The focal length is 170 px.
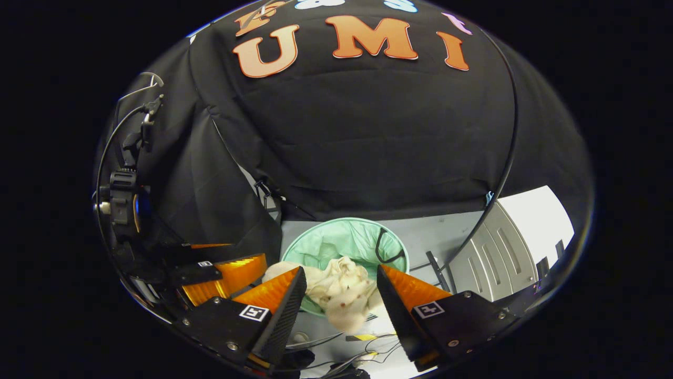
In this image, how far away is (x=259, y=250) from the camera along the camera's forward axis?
40.81 inches

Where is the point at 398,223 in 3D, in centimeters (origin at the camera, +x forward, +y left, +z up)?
(119.5, -46.4, -25.6)

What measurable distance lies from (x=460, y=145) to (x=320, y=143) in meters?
0.757

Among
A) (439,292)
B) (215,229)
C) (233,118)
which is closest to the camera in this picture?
(439,292)

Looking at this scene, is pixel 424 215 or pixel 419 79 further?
pixel 424 215

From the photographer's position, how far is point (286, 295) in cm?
9.4

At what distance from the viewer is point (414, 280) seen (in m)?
0.106

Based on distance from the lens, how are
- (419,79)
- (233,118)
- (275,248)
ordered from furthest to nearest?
(275,248), (233,118), (419,79)

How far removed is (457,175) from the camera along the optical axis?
0.861m

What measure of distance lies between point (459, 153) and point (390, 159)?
1.432 feet

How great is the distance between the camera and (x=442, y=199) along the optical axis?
3.368 ft

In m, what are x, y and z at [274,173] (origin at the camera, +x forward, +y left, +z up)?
(0.887, 0.349, 0.126)

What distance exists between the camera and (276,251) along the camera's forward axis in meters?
1.107

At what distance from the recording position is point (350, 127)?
0.693 metres

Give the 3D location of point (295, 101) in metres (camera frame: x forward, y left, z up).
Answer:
(0.608, 0.178, 0.445)

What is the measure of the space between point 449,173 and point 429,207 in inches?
13.89

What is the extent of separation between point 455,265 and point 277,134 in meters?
1.215

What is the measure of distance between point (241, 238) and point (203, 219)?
0.951 feet

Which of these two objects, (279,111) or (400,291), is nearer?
(400,291)

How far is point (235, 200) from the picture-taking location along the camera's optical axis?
78.2cm

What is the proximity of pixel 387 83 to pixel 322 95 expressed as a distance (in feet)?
0.906

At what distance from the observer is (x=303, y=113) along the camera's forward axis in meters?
0.652

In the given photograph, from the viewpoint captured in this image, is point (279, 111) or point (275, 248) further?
point (275, 248)
